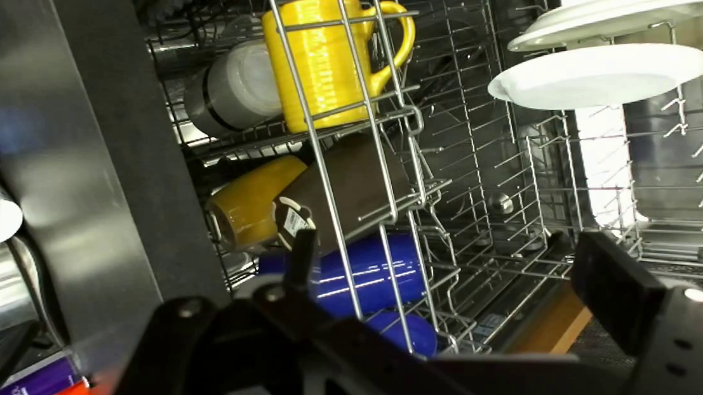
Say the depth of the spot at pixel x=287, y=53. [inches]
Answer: 12.4 inches
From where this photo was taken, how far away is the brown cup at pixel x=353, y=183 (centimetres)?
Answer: 38.0 centimetres
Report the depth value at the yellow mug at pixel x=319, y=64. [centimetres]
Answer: 37.2 centimetres
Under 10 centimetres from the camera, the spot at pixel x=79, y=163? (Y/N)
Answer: N
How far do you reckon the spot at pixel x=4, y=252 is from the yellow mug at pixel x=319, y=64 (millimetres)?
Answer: 424 millimetres
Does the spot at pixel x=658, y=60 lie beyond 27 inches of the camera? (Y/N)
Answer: N
